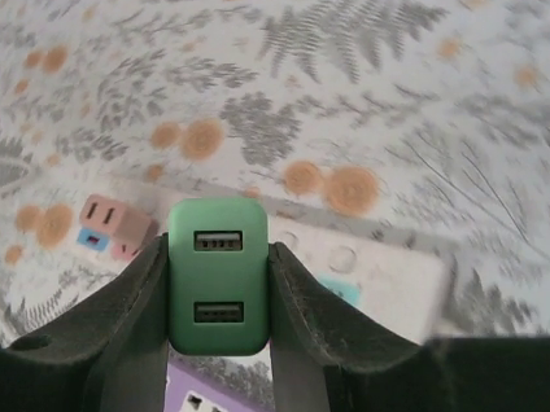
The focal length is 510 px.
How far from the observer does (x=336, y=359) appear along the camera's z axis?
6.9 centimetres

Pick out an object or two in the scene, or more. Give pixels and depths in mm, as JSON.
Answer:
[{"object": "green plug", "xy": [218, 294], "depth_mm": 127}]

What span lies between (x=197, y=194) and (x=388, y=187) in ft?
0.518

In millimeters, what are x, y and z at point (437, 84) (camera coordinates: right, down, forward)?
(119, -90, 383)

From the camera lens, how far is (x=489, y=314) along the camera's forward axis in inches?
12.57

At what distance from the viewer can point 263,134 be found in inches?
16.81

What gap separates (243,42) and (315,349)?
0.437 metres

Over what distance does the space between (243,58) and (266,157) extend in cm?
11.0

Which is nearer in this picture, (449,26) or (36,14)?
(449,26)

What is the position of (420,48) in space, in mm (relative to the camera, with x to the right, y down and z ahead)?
(112, -122, 399)

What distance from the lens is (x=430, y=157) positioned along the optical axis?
366 mm

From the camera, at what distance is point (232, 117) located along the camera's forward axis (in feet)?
1.464

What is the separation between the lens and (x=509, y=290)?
1.049ft

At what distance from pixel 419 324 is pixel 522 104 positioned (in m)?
0.169

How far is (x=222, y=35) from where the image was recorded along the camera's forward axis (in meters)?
0.486

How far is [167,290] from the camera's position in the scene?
109mm

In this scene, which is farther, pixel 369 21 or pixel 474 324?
pixel 369 21

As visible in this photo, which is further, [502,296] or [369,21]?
[369,21]
